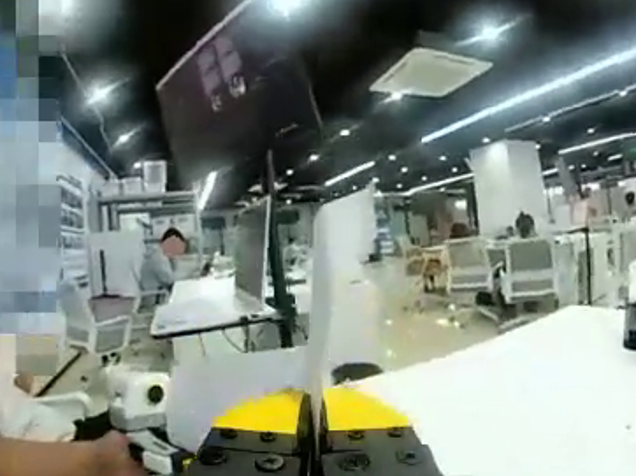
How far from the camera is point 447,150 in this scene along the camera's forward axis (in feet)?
16.642

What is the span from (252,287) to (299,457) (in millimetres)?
827

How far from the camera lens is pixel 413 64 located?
292.9cm

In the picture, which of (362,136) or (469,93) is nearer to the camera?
(469,93)

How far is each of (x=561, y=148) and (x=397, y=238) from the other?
327.4 centimetres

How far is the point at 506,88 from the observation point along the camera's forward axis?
3767 millimetres

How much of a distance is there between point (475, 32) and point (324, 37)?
4.515 ft

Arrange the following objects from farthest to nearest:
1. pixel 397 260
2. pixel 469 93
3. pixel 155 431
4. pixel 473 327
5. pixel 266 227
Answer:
pixel 397 260
pixel 469 93
pixel 473 327
pixel 266 227
pixel 155 431

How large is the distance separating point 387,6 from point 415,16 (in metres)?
0.283

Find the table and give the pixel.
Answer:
(573, 413)

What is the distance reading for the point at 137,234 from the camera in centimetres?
430.3

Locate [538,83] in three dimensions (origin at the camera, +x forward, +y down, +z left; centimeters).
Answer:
(348.3, -177.4, -258.6)

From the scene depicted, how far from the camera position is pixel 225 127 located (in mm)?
885

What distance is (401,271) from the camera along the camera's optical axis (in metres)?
4.699

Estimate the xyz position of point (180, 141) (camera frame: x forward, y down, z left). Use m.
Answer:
(1.053, -0.295, 0.423)

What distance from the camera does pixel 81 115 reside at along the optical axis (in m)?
3.443

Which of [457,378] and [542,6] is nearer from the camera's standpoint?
[457,378]

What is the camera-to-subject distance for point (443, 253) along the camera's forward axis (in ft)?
11.905
